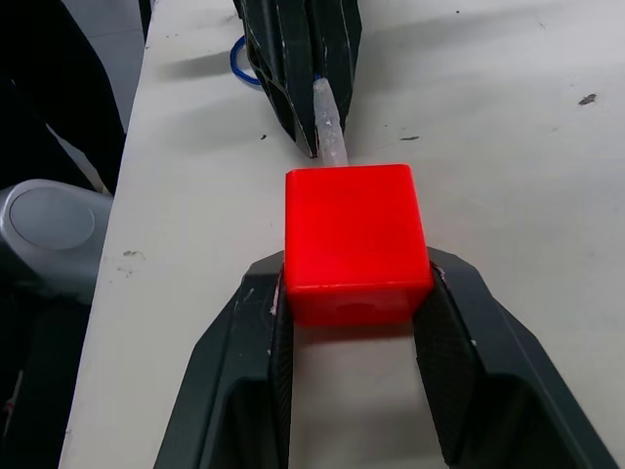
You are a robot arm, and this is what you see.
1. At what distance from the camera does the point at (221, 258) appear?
0.105 m
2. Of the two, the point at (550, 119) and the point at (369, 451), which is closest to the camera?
The point at (369, 451)
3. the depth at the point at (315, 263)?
0.076 m
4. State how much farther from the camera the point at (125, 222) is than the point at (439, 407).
0.047 m
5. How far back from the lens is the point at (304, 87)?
0.104 m
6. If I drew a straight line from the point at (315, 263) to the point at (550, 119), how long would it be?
0.095 m
